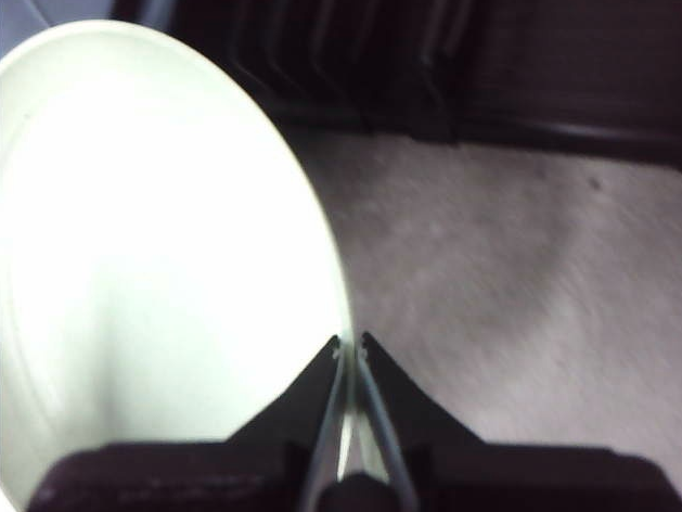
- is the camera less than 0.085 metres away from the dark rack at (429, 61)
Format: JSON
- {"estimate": false}
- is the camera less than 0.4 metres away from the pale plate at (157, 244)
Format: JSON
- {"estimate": true}
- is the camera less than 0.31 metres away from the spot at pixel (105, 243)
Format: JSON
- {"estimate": true}
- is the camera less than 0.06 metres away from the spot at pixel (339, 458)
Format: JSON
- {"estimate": false}
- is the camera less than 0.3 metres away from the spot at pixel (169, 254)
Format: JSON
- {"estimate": true}
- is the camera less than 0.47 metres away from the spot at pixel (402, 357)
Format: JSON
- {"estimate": true}
